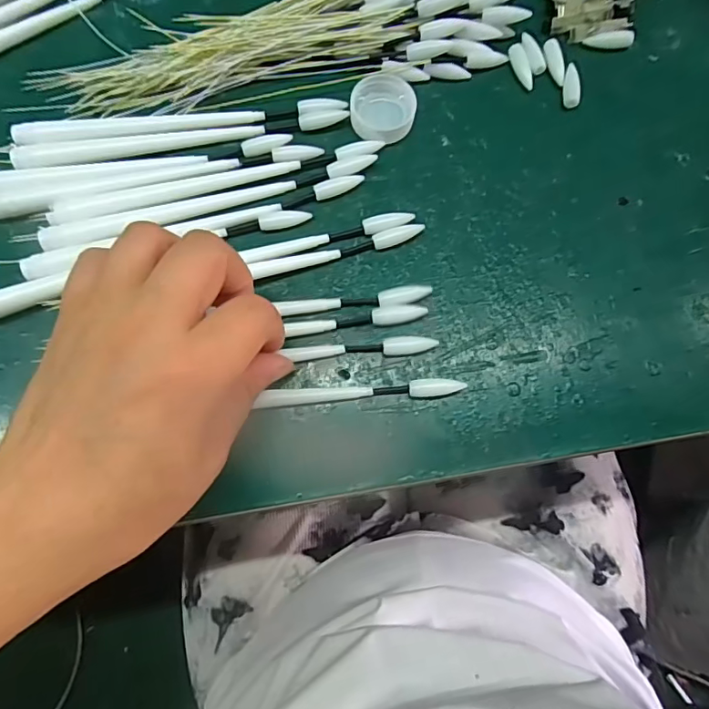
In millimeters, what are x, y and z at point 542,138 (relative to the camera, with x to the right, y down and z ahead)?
(96, -111, 259)

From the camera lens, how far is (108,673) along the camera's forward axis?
33.59 inches

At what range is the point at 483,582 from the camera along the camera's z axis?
0.347m

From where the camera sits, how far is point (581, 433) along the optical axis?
22.6 centimetres

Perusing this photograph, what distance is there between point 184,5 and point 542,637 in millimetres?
428

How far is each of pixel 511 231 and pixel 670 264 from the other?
7.6 cm

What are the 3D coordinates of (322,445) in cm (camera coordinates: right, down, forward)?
(-1.4, 4.0, 22.3)

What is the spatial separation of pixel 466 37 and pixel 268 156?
12.0 cm

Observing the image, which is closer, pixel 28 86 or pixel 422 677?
pixel 28 86

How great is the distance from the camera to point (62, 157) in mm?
245

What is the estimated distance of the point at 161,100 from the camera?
0.256 m

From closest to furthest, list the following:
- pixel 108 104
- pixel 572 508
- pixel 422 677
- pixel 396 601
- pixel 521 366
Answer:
pixel 521 366
pixel 108 104
pixel 422 677
pixel 396 601
pixel 572 508

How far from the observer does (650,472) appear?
38.80 inches

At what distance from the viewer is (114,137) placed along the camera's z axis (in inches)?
9.88

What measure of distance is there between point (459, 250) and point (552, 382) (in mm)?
76

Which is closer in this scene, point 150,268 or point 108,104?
point 150,268

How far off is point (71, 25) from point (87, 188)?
9.6cm

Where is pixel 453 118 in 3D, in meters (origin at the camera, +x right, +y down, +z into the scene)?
(0.051, -0.121, 0.261)

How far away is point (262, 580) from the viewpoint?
1.309 feet

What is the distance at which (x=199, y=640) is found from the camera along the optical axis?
0.421 m

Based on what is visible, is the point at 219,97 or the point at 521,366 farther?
the point at 219,97

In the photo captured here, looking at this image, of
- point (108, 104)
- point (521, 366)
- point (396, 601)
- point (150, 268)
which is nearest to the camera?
point (150, 268)

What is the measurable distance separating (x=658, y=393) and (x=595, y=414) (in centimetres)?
3.3
